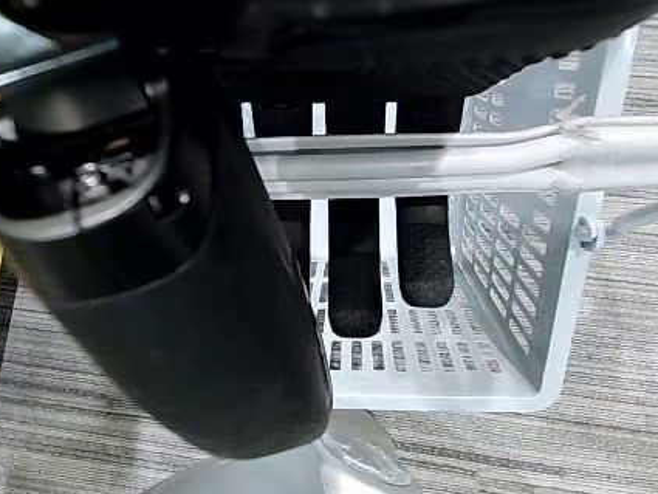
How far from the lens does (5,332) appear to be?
0.670 m

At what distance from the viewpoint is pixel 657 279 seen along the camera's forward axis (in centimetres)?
60.2

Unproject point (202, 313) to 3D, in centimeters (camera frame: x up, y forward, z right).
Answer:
(-0.9, 6.2, -1.7)

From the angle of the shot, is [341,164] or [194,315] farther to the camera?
[341,164]

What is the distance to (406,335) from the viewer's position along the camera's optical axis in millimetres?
319

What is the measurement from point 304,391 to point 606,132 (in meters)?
0.082

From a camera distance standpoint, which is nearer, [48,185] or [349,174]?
[48,185]

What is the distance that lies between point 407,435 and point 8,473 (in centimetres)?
54.9

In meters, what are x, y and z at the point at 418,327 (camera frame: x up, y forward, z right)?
(-0.056, 0.326, 0.062)

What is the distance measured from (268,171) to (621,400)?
0.649 meters

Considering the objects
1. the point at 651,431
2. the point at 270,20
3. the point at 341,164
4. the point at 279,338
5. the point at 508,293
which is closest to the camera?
the point at 270,20

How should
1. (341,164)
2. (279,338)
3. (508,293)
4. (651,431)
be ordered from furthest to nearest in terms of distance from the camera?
(651,431), (508,293), (341,164), (279,338)

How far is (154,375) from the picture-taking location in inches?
2.68

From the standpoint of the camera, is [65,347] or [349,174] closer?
[349,174]

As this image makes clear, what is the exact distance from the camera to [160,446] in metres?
0.625

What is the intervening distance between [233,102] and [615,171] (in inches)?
3.23

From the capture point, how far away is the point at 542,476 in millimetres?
581

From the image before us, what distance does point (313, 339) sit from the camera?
3.42 inches

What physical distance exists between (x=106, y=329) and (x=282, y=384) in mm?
32

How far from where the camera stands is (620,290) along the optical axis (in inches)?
23.79

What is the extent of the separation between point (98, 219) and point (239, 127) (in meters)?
0.023

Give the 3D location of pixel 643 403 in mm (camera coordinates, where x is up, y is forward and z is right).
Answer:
(-192, 582, 387)

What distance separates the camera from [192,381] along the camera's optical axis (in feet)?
0.232
